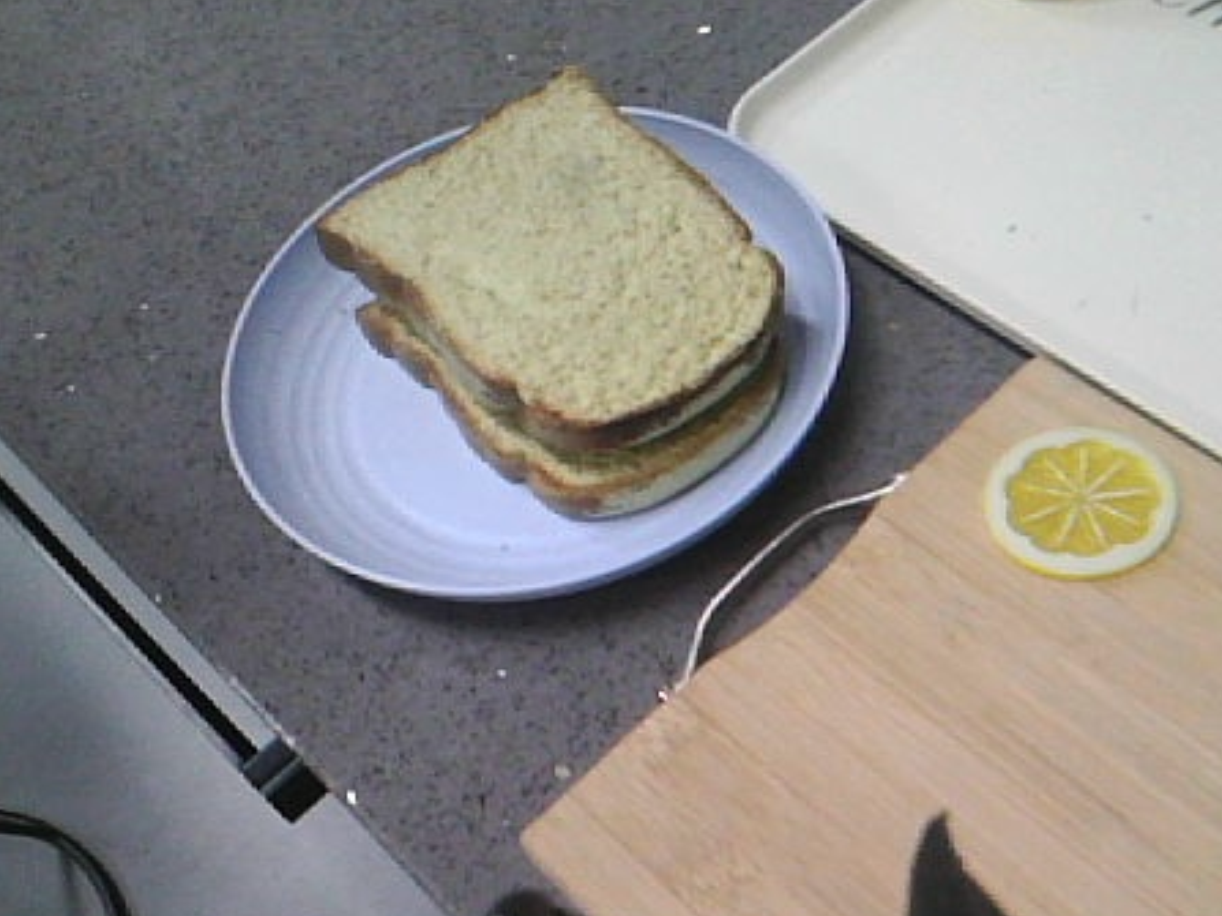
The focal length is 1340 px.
would the lemon be more than 13 cm across
Answer in JSON. -> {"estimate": false}
Quick check: width of the sandwich, in cm? Answer in JSON. -> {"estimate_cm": 15.1}
Estimate depth: the lemon. Give it in cm. Answer in JSON. -> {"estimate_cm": 42.0}
Looking at this photo, what's the depth of the sandwich, in cm? Answer in JSON. -> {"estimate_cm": 45.0}
